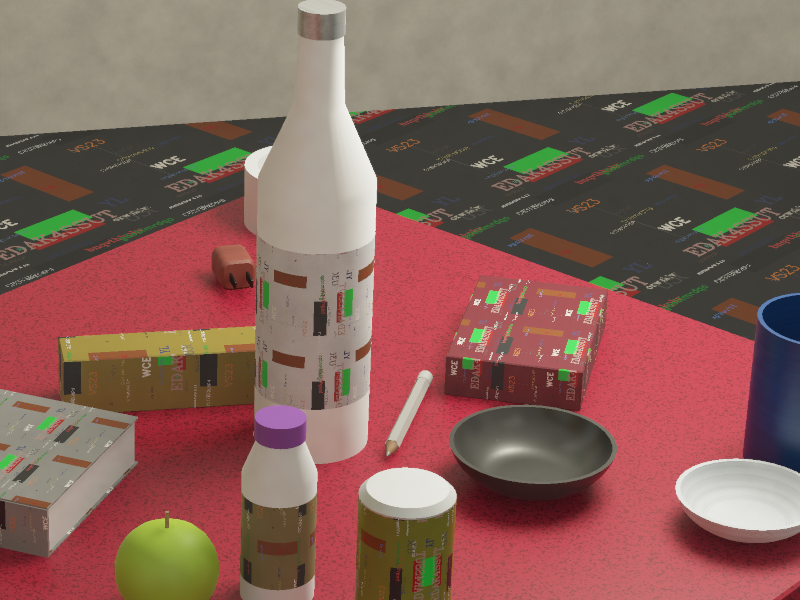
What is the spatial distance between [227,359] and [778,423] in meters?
0.371

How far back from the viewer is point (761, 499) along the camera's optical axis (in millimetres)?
1678

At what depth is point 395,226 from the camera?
207.2 cm

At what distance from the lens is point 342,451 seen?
171.3 centimetres

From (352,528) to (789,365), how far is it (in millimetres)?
300

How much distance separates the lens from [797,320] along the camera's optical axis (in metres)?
1.741

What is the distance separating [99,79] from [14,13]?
0.180m

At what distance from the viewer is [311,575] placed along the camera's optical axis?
60.89 inches

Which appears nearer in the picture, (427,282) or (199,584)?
(199,584)

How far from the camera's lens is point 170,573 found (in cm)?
149.7

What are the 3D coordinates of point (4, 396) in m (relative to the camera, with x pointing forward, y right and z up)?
(1.706, -0.258, -0.063)

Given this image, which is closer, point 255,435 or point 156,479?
point 255,435

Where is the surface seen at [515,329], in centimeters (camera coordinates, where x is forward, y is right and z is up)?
(183.7, 8.1, -2.1)

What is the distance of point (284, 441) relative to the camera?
150.2 cm

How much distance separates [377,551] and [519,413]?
0.351 metres

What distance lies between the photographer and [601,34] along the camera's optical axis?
443.8 cm

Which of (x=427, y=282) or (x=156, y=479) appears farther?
(x=427, y=282)
